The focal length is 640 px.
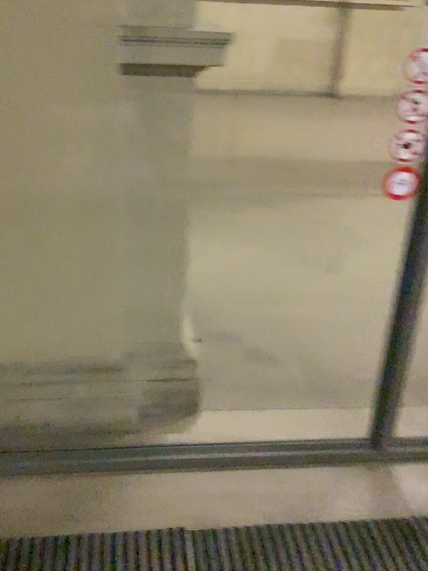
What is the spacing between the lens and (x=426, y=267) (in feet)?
6.23

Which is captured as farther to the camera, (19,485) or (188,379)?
(188,379)

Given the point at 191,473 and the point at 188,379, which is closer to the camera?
the point at 191,473

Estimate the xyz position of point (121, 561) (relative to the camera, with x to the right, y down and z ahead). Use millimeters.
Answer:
(-250, 744, 1757)

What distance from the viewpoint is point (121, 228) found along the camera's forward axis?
205 cm

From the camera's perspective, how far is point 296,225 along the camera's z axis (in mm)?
4266

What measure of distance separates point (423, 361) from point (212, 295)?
106 cm

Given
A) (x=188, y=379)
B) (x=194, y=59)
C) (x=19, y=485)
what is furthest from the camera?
(x=188, y=379)

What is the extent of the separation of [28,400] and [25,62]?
111cm

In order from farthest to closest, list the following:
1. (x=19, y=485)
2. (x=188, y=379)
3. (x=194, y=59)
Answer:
1. (x=188, y=379)
2. (x=19, y=485)
3. (x=194, y=59)

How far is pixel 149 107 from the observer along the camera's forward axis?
1925 millimetres

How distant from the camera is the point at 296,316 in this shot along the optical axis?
311 cm

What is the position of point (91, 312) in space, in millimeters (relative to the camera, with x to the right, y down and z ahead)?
(-410, 92, 2139)

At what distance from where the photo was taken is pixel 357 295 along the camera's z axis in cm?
335

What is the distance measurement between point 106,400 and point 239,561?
728mm

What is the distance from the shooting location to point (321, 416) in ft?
7.98

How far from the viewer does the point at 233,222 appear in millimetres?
4243

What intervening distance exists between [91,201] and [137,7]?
582mm

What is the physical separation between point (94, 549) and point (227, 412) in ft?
2.48

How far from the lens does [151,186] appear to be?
2044 mm

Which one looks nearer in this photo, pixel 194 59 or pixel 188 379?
pixel 194 59

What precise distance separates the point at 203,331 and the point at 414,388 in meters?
0.94

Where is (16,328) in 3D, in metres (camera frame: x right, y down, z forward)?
(-0.66, 0.14, 2.12)
